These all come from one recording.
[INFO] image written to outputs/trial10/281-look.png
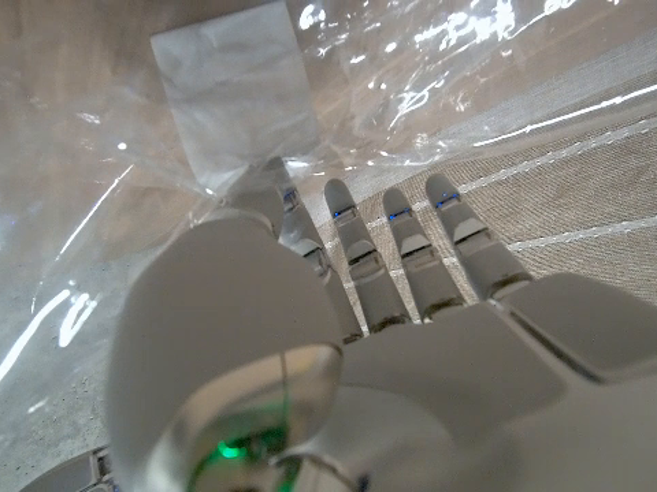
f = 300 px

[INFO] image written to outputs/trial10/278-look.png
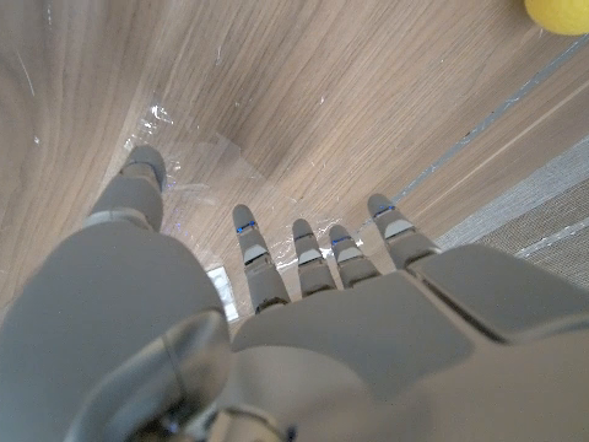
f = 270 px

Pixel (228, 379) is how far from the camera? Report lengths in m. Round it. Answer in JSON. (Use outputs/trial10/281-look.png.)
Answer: {"estimate_m": 0.04}
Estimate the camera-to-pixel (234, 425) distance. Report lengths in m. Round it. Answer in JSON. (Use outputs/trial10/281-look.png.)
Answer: {"estimate_m": 0.04}
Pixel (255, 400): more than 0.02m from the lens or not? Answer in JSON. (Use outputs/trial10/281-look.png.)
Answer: {"estimate": true}
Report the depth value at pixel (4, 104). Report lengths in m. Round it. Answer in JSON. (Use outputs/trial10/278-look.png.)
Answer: {"estimate_m": 0.14}
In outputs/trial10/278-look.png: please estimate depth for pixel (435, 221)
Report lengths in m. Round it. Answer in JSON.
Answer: {"estimate_m": 0.53}
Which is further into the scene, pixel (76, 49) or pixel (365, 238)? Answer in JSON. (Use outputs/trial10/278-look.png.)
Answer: {"estimate": "pixel (365, 238)"}
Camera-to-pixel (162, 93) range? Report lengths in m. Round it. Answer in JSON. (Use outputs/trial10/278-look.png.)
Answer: {"estimate_m": 0.18}
